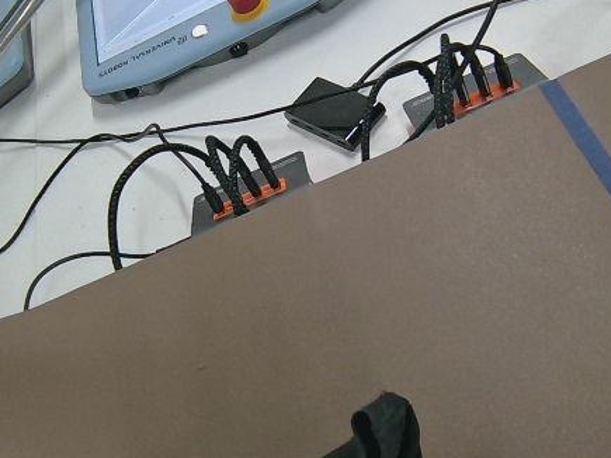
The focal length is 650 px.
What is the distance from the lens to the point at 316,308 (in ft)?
1.039

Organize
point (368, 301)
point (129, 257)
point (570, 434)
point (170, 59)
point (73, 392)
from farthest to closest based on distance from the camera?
point (170, 59), point (129, 257), point (73, 392), point (368, 301), point (570, 434)

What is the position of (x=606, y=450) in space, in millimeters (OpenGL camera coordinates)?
(114, -84, -241)

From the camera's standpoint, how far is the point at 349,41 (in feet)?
1.840

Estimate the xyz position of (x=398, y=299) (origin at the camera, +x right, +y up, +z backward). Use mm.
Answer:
(44, -33, -304)

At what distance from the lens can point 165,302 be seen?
350mm

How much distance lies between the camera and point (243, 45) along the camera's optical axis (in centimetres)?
58.8

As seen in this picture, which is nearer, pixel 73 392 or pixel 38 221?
pixel 73 392

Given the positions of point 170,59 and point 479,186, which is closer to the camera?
point 479,186

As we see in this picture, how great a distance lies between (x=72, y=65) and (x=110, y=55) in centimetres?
9.4

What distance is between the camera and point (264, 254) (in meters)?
0.344

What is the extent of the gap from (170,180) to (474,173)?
11.82 inches

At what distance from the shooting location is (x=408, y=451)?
0.867 ft

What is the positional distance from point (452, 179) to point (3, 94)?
538mm

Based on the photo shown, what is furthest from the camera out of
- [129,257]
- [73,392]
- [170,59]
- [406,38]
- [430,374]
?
[170,59]

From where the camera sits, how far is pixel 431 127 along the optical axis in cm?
42.3

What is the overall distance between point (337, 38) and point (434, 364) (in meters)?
0.365

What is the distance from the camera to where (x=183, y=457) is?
0.299 meters

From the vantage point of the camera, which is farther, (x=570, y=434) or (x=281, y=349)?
(x=281, y=349)

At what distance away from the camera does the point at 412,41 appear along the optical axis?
0.532m

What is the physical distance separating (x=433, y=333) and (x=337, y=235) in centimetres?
7.5

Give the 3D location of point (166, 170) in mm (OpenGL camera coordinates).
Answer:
(-118, 50, -559)

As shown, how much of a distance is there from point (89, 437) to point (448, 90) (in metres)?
0.278
